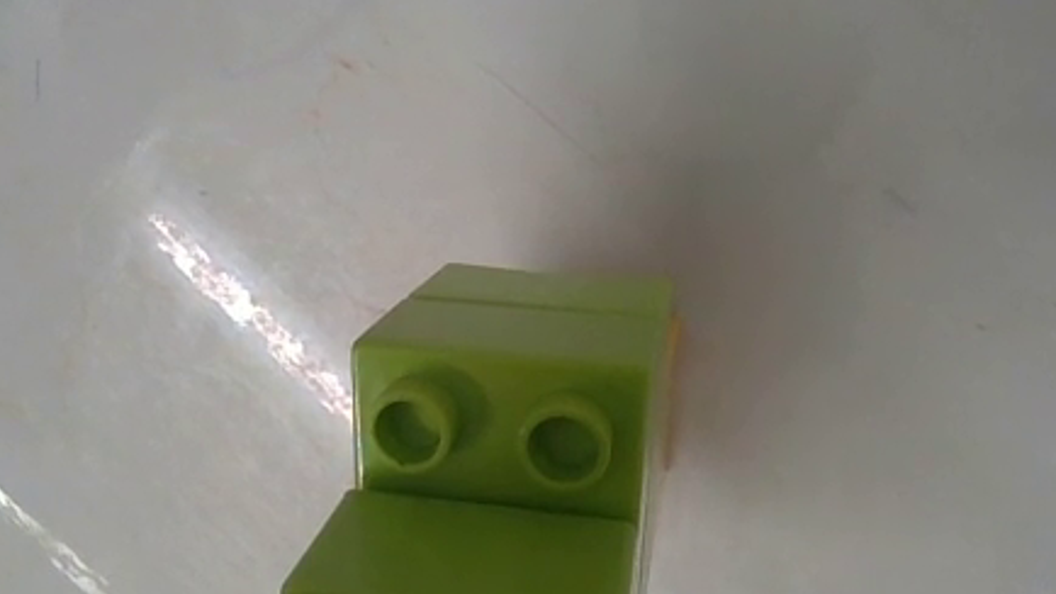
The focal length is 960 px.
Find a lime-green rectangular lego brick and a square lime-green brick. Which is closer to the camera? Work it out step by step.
Lime-green rectangular lego brick: at (646, 298), depth ≈ 13.1 cm
Square lime-green brick: at (478, 590), depth ≈ 8.8 cm
Compare the depths: 8.8 < 13.1
Closer to the camera: square lime-green brick
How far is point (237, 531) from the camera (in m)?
0.209
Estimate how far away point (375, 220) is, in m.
0.178
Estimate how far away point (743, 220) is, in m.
0.161
